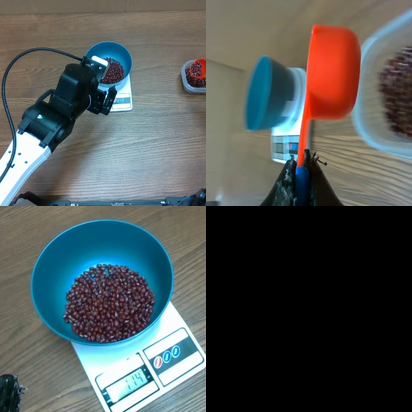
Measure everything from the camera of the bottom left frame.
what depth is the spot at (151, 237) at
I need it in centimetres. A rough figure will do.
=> I'd say 30 cm.
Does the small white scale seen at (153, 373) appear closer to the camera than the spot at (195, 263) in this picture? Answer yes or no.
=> Yes.
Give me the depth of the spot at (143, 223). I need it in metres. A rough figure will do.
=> I'd say 0.44 m.
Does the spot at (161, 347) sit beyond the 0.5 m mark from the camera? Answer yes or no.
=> No.
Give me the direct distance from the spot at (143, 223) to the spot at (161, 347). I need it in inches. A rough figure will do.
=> Best guess: 9 in.
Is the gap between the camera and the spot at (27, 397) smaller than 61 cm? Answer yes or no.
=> Yes.
